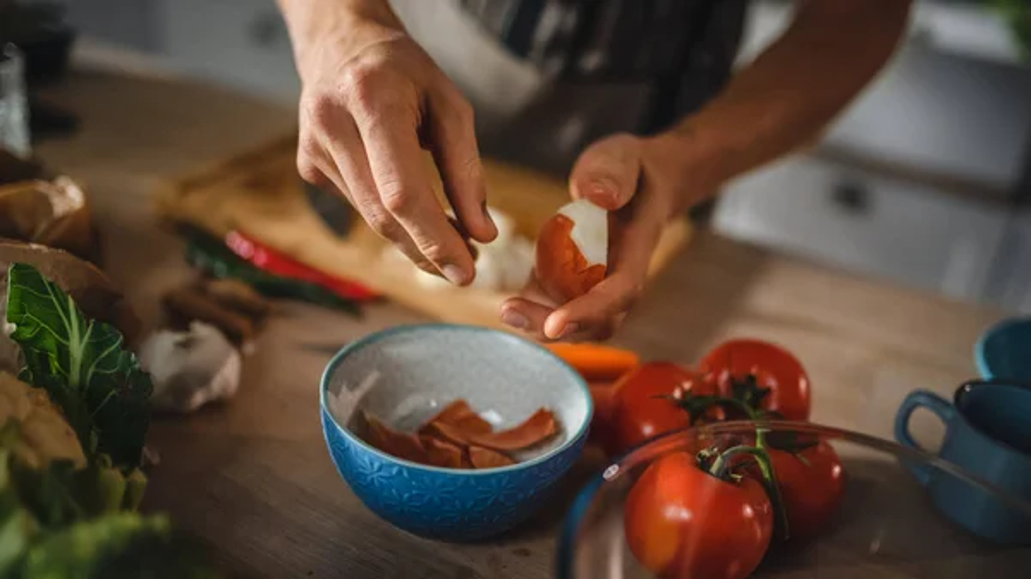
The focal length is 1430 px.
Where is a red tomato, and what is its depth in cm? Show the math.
Position in the image: (760, 377)
Edges: (707, 354), (810, 401)
Span in the image = √((810 - 707)² + (401 - 354)²) = 113 px
Actual span ≈ 6.1 cm
Depth = focal length × actual span / span in the image = 1430 × 6.1 / 113 = 77.2 cm
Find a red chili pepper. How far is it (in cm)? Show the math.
Position in the image: (294, 267)
Edges: (225, 241), (377, 298)
Span in the image = √((377 - 225)² + (298 - 241)²) = 162 px
Actual span ≈ 10.7 cm
Depth = focal length × actual span / span in the image = 1430 × 10.7 / 162 = 94.5 cm
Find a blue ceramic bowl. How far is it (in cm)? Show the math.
Position in the image: (420, 394)
Edges: (323, 411), (585, 435)
Span in the image = √((585 - 323)² + (435 - 411)²) = 263 px
Actual span ≈ 13.5 cm
Depth = focal length × actual span / span in the image = 1430 × 13.5 / 263 = 73.4 cm
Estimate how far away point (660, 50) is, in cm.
114.4
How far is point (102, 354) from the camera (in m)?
0.673
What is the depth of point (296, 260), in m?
0.960
